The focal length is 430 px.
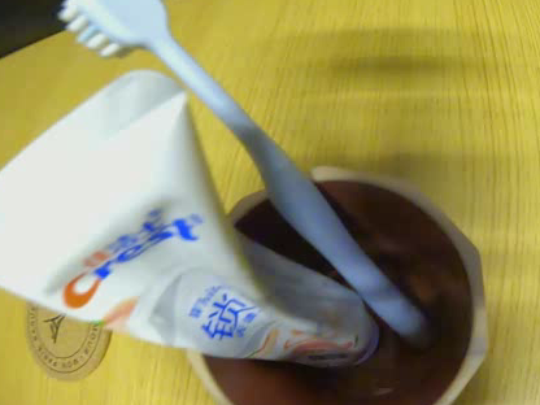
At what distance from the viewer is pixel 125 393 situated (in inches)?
8.46

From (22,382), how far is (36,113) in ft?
0.887

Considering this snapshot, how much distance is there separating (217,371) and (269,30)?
26.1 centimetres

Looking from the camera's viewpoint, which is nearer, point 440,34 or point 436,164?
point 436,164

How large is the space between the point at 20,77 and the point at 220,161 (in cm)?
34.5

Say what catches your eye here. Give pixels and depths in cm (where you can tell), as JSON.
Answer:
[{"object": "pale blue toothbrush", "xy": [234, 114]}, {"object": "beige cup", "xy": [390, 390]}, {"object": "round coaster", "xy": [68, 348], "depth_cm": 24.1}, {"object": "white toothpaste tube", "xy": [117, 244]}]

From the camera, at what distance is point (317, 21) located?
0.878ft

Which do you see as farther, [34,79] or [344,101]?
[34,79]

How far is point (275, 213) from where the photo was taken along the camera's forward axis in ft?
0.389

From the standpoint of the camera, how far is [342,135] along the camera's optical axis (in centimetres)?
22.6

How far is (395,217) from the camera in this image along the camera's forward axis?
10.8 cm

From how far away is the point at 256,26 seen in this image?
285 mm

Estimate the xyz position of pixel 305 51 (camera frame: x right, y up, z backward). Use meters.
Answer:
(0.020, 0.114, -0.260)

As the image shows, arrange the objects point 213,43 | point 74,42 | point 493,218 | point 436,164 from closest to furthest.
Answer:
point 493,218 → point 436,164 → point 213,43 → point 74,42

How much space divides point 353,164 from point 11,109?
38.5cm

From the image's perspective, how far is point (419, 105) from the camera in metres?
0.216

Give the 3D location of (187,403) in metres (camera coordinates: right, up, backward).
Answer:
(-0.049, -0.120, -0.199)

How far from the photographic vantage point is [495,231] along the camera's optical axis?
17.6 centimetres
